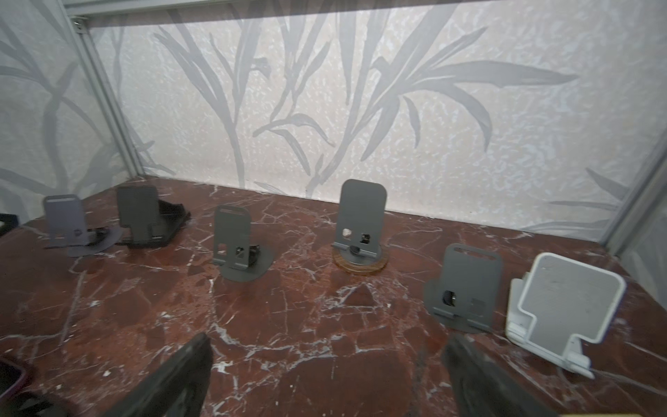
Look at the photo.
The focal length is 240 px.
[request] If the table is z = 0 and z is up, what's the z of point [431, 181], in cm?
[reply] 5.7
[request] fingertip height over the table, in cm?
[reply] 17.4
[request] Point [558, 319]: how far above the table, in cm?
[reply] 4.5
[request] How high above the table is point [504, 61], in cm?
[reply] 26.4
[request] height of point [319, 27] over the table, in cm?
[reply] 32.2
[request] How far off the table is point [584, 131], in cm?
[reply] 16.6
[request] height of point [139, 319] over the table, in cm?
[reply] 0.0
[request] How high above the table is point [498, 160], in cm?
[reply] 11.0
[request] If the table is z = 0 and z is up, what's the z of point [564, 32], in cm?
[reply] 29.6
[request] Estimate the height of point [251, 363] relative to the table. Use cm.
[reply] 0.0
